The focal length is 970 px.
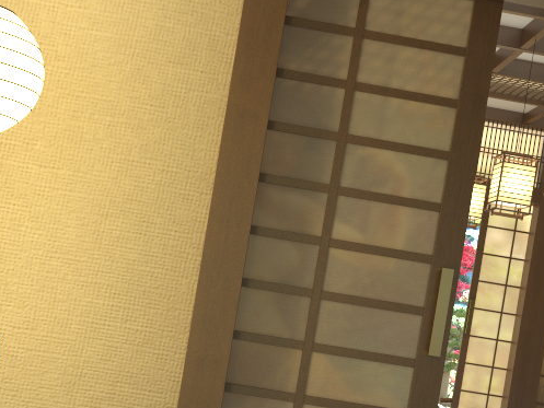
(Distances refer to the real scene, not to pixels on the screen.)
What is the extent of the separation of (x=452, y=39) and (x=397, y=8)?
8.5 inches

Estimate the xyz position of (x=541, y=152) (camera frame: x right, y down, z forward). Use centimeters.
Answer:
(240, -46, 868)

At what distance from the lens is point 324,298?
328 centimetres

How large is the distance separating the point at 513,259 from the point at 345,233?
575 centimetres

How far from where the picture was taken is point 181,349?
3129 millimetres

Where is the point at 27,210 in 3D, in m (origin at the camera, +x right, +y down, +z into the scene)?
(-0.78, 0.02, 3.14)

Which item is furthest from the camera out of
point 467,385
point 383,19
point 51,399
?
point 467,385

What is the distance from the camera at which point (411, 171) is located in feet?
10.9

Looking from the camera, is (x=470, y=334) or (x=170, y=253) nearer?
(x=170, y=253)

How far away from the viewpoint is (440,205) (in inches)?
131

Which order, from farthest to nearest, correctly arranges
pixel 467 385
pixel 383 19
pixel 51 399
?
1. pixel 467 385
2. pixel 383 19
3. pixel 51 399

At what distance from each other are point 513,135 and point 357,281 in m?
5.76

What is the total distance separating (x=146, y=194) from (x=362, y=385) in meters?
0.97

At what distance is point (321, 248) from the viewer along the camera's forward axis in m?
3.30

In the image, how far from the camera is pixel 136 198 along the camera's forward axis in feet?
10.4

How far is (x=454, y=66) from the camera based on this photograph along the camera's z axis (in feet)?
11.1

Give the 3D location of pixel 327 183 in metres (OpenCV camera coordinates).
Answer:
(0.19, -0.07, 3.32)

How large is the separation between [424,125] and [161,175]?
0.91 meters

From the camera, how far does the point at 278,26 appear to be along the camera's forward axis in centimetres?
317

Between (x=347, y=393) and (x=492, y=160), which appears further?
(x=492, y=160)

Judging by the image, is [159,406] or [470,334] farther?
[470,334]

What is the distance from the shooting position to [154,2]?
321 centimetres

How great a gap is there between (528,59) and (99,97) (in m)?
4.60
